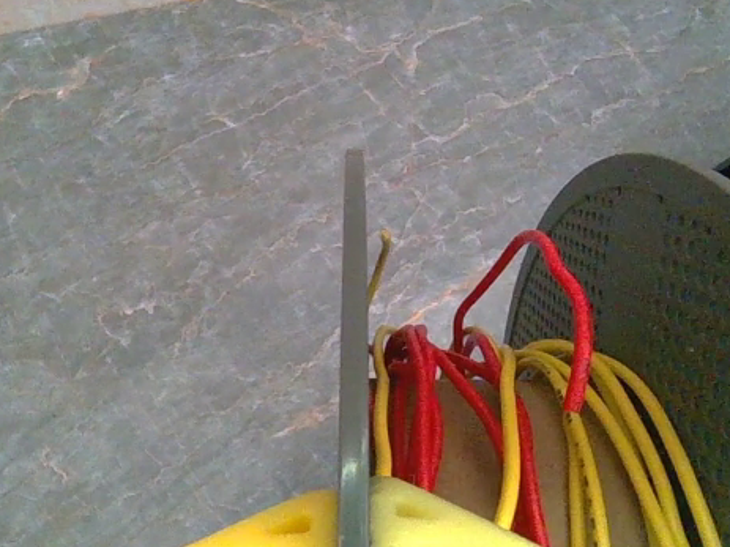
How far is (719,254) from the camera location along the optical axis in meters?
0.108

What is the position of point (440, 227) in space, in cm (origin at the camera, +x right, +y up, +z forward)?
(5.1, 3.1, 42.2)

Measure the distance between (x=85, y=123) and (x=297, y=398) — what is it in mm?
236

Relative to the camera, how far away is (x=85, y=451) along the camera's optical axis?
36.8cm

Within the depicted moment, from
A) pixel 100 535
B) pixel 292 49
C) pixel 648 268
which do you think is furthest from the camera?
pixel 292 49

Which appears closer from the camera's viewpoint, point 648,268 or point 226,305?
point 648,268

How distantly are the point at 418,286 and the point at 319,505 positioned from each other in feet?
1.087

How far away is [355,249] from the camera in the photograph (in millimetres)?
90

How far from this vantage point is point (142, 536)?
1.178 feet

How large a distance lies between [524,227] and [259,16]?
24.4cm

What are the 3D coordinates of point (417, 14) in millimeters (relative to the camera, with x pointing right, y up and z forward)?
(38, 191, 462)

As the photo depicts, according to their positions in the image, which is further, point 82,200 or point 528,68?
point 528,68

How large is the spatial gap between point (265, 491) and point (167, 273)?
0.494 feet

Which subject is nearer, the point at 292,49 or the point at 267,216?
the point at 267,216

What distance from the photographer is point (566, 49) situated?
465 millimetres

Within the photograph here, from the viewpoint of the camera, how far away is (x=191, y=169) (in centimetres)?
41.8

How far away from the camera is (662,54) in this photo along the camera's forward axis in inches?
18.52

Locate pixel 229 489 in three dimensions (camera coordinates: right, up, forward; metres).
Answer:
(-0.082, -0.130, 0.369)

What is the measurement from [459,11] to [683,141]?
0.189 m

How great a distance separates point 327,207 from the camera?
420mm

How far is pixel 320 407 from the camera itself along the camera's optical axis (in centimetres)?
38.6

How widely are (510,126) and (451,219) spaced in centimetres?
8.4

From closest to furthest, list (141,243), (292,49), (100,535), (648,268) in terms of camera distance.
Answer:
(648,268) → (100,535) → (141,243) → (292,49)
